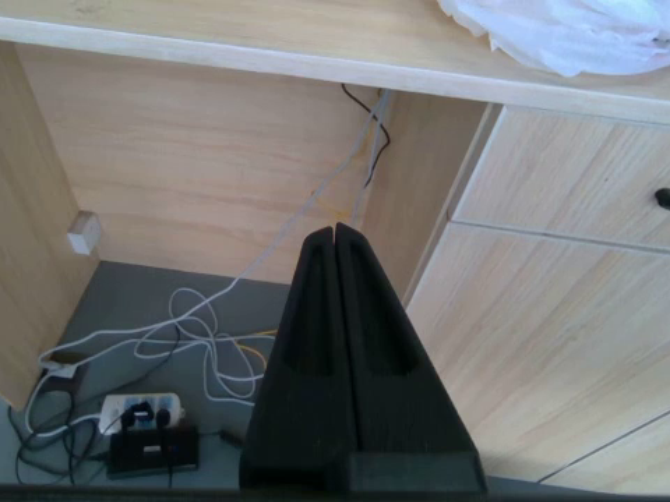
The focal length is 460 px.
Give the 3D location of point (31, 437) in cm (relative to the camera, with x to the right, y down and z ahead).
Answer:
(-69.3, 42.6, 99.8)

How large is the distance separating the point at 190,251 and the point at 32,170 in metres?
0.439

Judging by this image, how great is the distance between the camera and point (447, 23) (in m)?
0.406

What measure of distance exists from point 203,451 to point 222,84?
0.807 m

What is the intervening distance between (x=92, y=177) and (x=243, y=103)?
0.453 m

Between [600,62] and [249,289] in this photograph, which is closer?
[600,62]

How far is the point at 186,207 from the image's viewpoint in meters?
1.140

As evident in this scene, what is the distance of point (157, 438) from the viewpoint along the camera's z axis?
1.003 meters

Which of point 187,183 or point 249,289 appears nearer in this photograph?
point 187,183

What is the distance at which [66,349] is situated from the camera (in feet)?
3.713

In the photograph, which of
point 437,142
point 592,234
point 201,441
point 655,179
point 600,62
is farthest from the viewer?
point 201,441

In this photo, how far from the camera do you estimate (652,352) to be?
60.6cm

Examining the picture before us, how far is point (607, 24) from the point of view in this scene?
1.145 ft

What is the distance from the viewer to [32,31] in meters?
0.345

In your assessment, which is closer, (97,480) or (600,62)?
(600,62)

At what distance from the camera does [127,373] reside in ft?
3.679

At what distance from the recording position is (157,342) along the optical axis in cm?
118.0

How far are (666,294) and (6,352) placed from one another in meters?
1.157

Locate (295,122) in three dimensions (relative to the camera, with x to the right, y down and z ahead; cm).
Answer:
(-8.1, -26.2, 94.1)

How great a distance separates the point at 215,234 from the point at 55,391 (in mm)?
546

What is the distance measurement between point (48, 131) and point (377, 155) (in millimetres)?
730

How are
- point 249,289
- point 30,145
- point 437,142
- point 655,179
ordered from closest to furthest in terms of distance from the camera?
point 655,179, point 437,142, point 30,145, point 249,289

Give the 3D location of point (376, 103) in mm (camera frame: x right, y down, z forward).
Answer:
(74, -264, 841)
